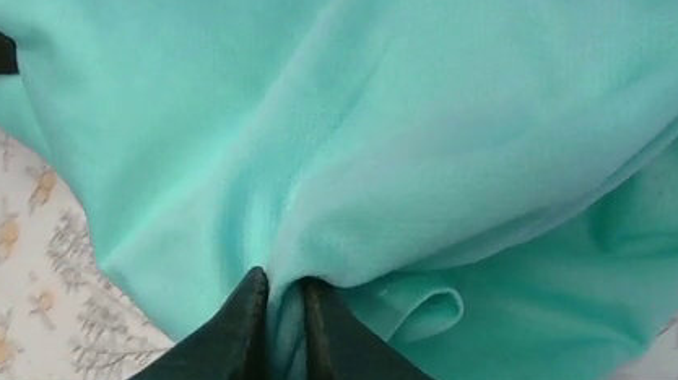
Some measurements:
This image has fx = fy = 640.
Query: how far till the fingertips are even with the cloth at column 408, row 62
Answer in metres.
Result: Looks like 0.055 metres.
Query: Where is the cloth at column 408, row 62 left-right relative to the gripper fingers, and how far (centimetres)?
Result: Should be 3.2 centimetres to the right.
